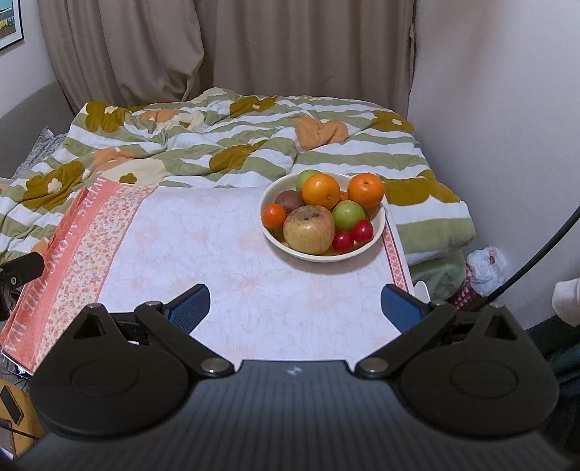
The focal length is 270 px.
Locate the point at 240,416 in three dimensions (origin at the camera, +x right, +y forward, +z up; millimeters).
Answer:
(-10, 40, -36)

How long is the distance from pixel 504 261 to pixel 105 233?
104.3 centimetres

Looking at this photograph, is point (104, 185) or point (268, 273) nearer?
point (268, 273)

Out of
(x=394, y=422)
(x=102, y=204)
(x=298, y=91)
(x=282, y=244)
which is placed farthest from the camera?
(x=298, y=91)

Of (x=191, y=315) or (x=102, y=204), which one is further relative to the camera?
(x=102, y=204)

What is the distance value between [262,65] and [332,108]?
0.507 metres

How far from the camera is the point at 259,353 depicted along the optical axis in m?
0.298

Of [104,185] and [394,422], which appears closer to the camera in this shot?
[394,422]

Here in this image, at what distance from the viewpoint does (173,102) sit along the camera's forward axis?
1.360 meters

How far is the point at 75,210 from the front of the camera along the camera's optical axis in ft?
1.506

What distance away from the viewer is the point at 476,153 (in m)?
0.782

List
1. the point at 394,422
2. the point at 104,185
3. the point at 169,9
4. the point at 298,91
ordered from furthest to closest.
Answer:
the point at 298,91, the point at 169,9, the point at 104,185, the point at 394,422

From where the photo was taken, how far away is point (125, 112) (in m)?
1.004

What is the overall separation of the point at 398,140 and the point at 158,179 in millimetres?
894

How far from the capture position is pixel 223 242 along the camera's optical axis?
0.421 m

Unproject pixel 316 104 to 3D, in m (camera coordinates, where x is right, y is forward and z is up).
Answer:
(0.114, 1.238, 0.578)

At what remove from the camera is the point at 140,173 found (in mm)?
830

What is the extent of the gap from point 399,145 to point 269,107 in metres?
0.614

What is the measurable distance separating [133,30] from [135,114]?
0.500 meters

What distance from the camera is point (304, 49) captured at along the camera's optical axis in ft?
4.040

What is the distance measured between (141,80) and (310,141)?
3.520ft

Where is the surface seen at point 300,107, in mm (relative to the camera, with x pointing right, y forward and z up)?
(35, 1194, 542)

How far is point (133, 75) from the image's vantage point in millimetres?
1163
